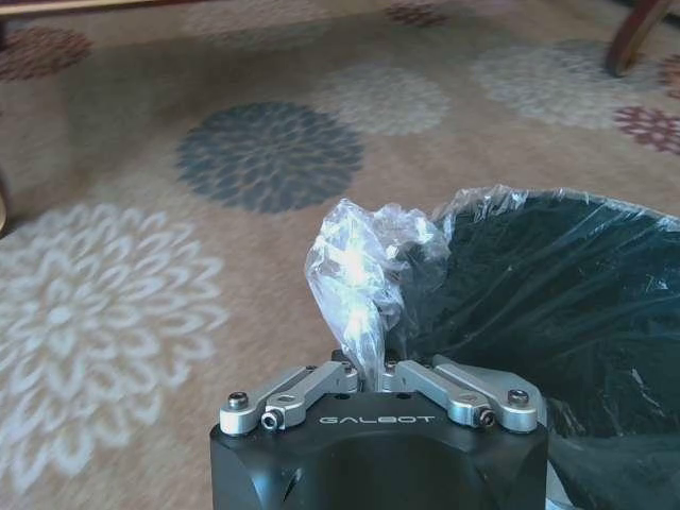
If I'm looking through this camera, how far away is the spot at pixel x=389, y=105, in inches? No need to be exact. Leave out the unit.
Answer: 39
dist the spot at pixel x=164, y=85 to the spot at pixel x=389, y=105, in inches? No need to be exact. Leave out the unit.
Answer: 21
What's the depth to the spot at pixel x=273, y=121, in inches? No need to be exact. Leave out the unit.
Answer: 36
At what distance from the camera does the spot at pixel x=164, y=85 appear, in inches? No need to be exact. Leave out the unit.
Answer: 39
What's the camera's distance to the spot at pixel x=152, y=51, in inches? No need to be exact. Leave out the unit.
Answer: 43
